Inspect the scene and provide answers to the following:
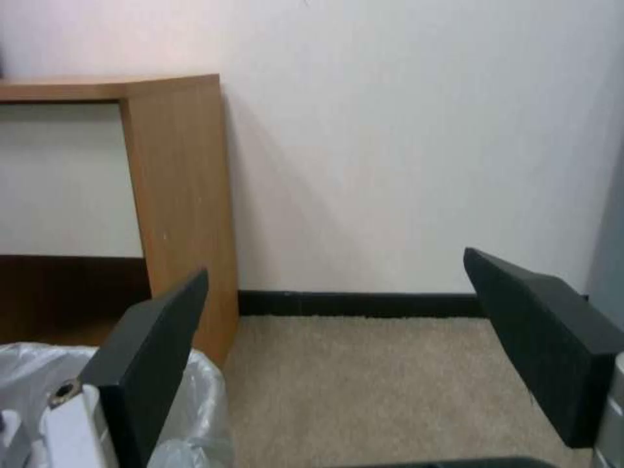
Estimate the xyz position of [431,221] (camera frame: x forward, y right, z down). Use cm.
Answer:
(73.6, 27.7, -2.3)

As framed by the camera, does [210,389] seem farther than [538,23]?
No

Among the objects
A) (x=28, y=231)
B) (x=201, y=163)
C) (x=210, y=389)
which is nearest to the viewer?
(x=210, y=389)

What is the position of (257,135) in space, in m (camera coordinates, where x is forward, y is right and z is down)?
(0.700, -0.124, -0.165)

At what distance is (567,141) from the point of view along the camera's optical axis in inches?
26.19

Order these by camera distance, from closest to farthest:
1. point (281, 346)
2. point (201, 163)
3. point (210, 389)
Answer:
point (210, 389)
point (201, 163)
point (281, 346)

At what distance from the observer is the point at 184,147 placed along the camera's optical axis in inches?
19.80

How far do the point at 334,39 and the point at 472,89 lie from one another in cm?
29.4

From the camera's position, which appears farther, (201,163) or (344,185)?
(344,185)

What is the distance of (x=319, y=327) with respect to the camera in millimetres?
802

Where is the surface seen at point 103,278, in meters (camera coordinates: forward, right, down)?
(0.780, -0.523, 0.082)

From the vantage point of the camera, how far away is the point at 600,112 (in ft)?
2.12

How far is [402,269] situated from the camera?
778mm

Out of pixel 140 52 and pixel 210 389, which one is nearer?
pixel 210 389

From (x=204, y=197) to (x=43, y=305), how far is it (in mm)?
417

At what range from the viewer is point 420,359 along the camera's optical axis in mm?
717

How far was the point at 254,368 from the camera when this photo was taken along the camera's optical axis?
702mm

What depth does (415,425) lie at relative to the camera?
1.956 feet

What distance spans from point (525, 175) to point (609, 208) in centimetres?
18.9

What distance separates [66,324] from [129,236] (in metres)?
0.41

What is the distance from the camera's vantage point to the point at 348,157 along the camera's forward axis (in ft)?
2.30

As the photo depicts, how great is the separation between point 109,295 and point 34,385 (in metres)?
0.51

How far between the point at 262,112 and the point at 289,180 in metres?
0.13
